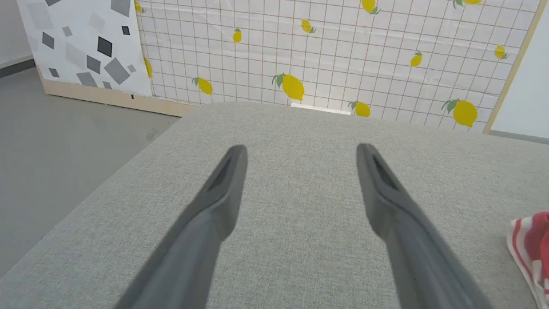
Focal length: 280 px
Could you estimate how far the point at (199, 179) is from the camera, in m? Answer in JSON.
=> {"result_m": 0.325}
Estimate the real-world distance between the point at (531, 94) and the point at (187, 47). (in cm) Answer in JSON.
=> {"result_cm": 130.1}
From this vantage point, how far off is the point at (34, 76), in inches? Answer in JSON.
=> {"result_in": 60.9}
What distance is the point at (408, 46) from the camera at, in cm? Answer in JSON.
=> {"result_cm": 82.4}
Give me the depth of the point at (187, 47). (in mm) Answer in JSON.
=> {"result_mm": 1003}
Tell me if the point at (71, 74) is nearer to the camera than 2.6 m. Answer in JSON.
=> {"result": true}
